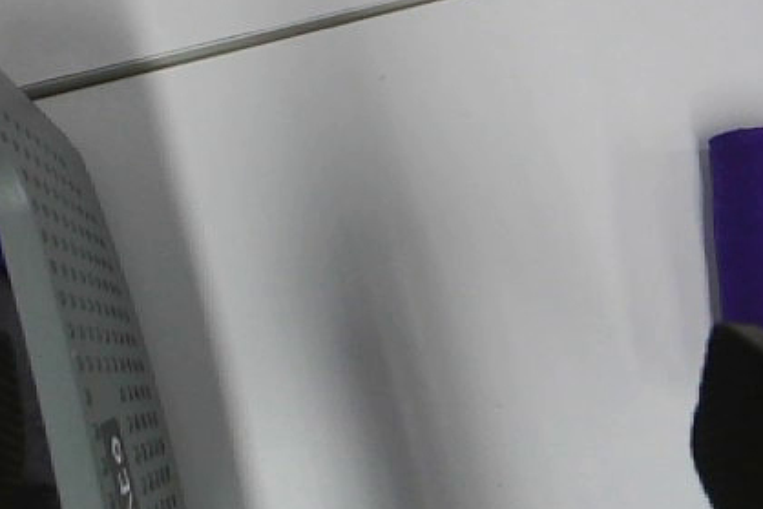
> The grey basket near column 53, row 305 — left of the gripper or not?
Options: No | Yes
Yes
> Given the gripper's current pointing direction, how far ahead of the fingertips is the grey basket near column 53, row 305?
Options: 2.8 inches | 2.0 inches | 3.9 inches
2.8 inches
